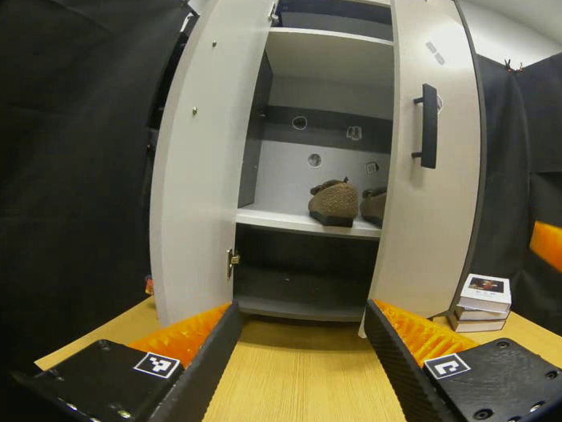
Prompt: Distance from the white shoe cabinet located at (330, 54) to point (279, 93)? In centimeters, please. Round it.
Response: 22

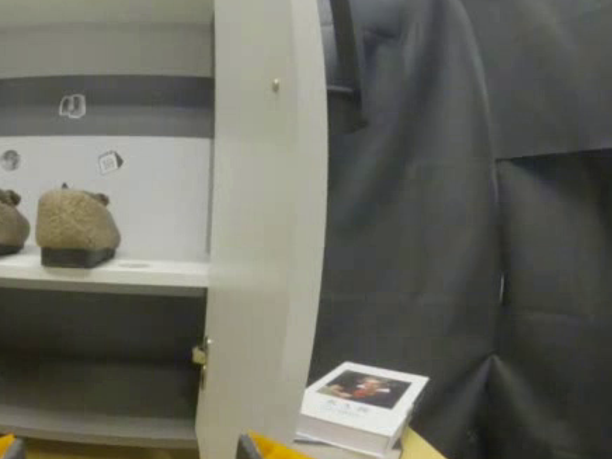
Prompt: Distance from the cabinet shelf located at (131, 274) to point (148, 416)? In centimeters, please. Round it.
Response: 19

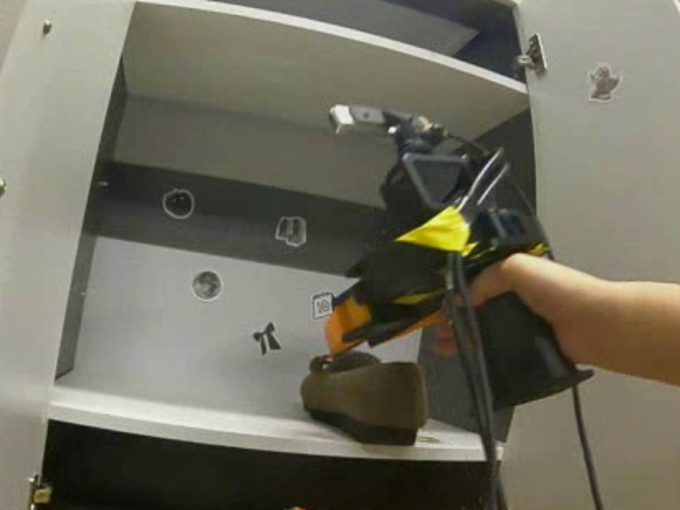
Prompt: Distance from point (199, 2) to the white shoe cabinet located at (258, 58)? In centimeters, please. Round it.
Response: 12

